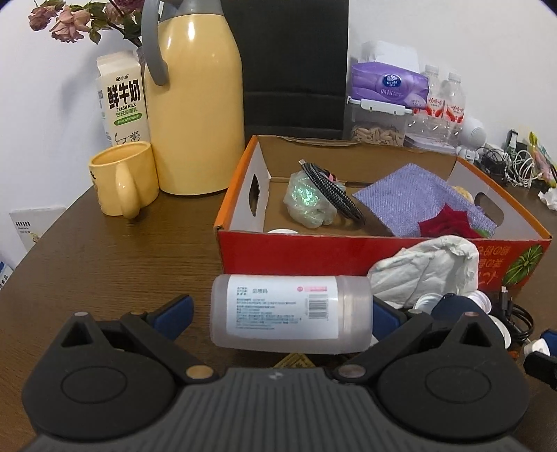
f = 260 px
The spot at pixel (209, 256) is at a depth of 24.4 cm.
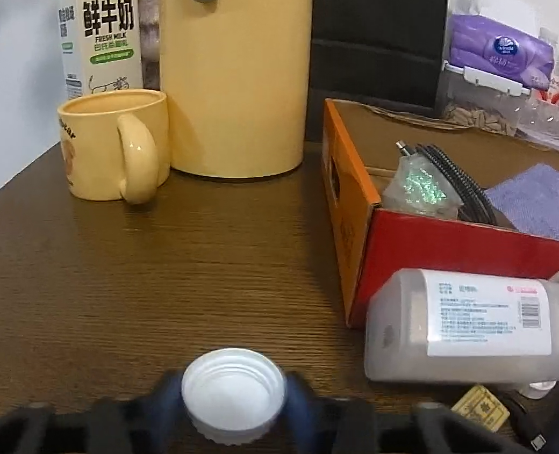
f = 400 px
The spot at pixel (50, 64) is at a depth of 52.4 cm.
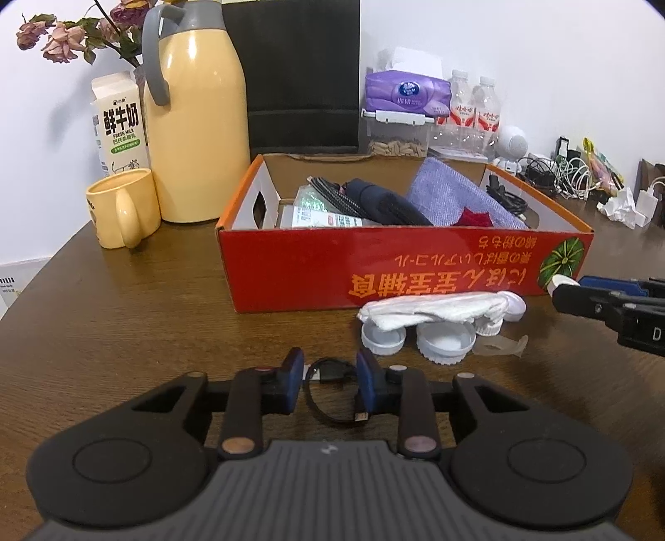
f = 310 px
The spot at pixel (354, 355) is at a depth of 19.7 cm.
